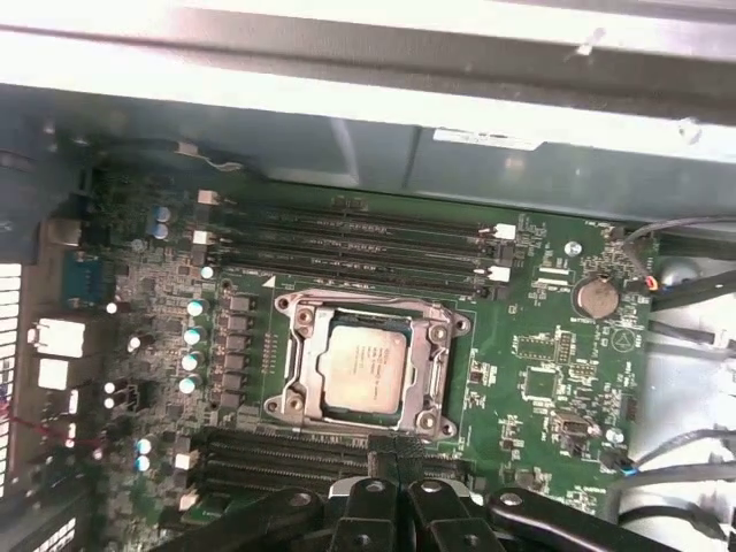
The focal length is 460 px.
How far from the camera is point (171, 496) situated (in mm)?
251

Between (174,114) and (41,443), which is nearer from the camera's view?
(174,114)

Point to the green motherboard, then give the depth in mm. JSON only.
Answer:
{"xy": [552, 381], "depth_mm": 241}

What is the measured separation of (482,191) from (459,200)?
0.030m

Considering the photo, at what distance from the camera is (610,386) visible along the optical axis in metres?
0.240

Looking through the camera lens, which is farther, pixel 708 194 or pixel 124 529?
pixel 124 529

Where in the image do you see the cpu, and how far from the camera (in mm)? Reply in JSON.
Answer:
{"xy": [362, 366], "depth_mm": 236}

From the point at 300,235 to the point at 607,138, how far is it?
17.5cm

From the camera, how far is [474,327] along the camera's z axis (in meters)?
0.242

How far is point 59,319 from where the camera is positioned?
22.2cm

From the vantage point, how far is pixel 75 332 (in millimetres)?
220

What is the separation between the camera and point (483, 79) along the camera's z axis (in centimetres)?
9.0

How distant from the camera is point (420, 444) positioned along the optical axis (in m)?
0.244

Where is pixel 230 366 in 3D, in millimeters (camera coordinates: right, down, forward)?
(-73, 45, 241)

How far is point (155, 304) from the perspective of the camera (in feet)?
0.814

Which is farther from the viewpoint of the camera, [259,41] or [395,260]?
[395,260]

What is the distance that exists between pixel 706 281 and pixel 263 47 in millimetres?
260

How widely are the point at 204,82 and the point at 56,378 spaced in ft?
0.651

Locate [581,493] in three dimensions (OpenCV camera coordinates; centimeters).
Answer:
(11.5, 11.5, 24.3)
